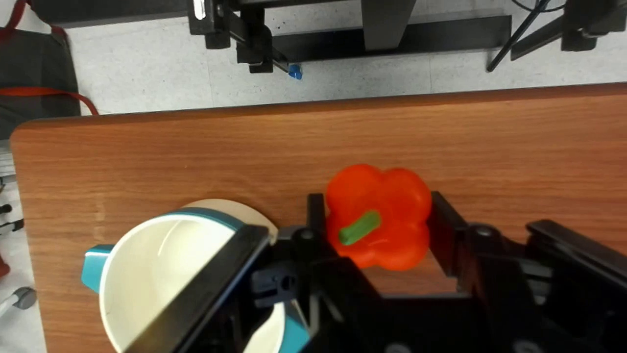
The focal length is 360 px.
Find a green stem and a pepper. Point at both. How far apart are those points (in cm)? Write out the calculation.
Green stem: at (353, 232), depth ≈ 14.1 cm
Pepper: at (377, 200), depth ≈ 15.5 cm
Gap across the image ≈ 1.7 cm
Depth gap = 15.5 - 14.1 = 1.4 cm
Straight-line distance = sqrt(gap across the image^2 + depth gap^2) = sqrt(1.7^2 + 1.4^2) = 2.2 cm
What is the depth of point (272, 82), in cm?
99.5
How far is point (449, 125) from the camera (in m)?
0.257
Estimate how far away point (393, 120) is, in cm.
26.1
